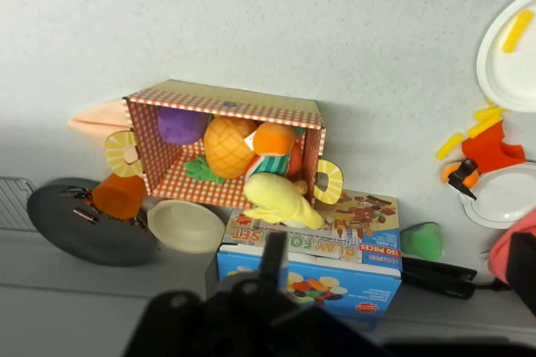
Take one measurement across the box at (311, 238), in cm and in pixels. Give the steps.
Real size ~ 27.7 cm
Opposite edges: (233, 210), (399, 271)
Size in pixels = sqrt((399 - 233)**2 + (271 - 210)**2) = 177 px
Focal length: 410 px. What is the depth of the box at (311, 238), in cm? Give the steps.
Depth = focal length * real size / size in pixels = 410 * 27.7 / 177 = 64.2 cm
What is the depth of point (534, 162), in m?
0.65
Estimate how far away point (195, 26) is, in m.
0.56
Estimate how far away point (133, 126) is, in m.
0.55
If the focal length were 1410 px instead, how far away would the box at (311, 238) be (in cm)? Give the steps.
Depth = focal length * real size / size in pixels = 1410 * 27.7 / 177 = 220.7 cm
